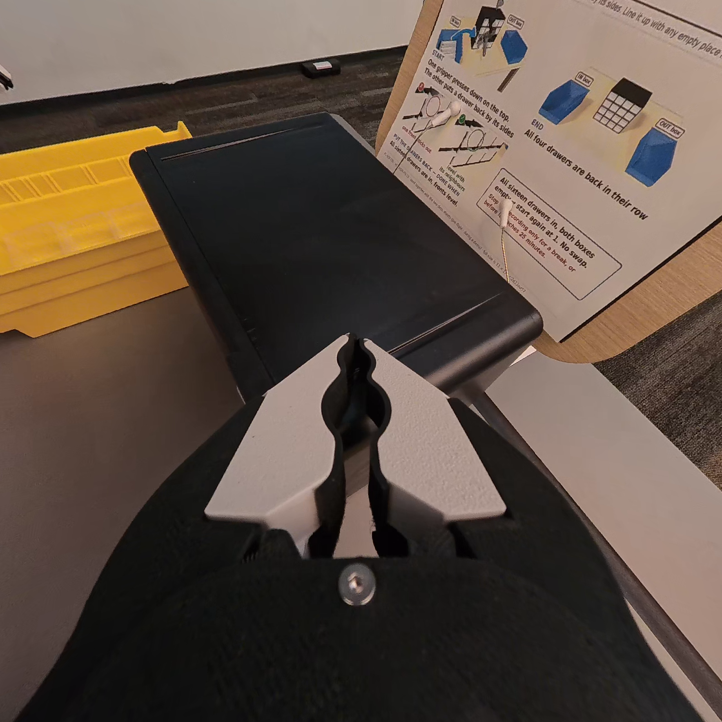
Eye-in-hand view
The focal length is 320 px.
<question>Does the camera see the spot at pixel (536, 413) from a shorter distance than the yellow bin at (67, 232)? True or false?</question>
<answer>True.</answer>
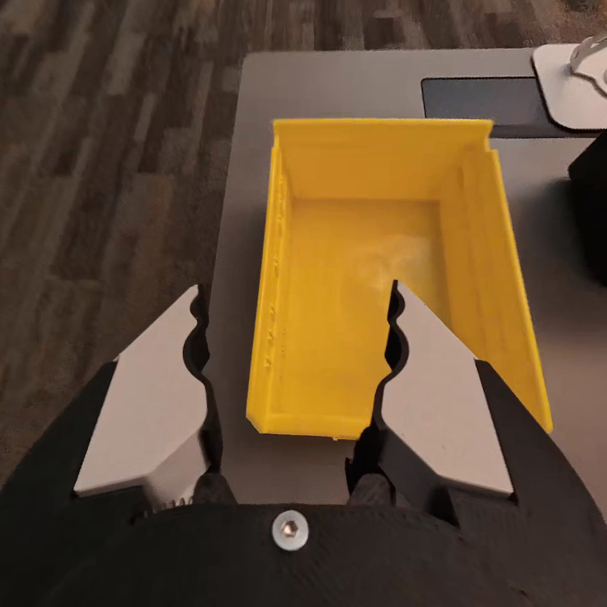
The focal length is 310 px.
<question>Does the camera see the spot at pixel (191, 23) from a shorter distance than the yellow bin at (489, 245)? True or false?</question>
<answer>False.</answer>
